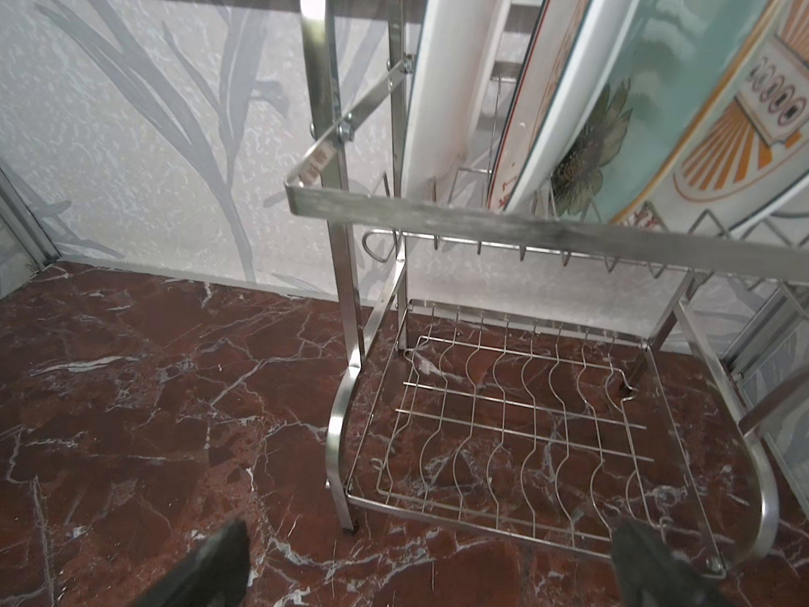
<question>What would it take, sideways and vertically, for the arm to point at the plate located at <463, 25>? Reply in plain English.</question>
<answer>Before approaching the plate located at <463, 25>, the arm must first move 0.5 inches to the right and 4.8 inches up.</answer>
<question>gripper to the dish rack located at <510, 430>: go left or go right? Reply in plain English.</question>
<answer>To bring the tool in line with the dish rack located at <510, 430>, nudge it right.</answer>
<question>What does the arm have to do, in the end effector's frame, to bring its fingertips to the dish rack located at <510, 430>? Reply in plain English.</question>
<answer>The fingertips will meet the dish rack located at <510, 430> after a gripper-frame move of 3.9 inches to the right, 8.7 inches down and 11.3 inches forward.</answer>
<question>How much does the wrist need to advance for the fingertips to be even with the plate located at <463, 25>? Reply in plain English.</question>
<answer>Along where the gripper points, the separation between its tips and the plate located at <463, 25> is 4.4 inches.</answer>
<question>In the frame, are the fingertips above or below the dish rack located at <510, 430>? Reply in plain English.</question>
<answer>The fingertips appear below the dish rack located at <510, 430> in the frame.</answer>
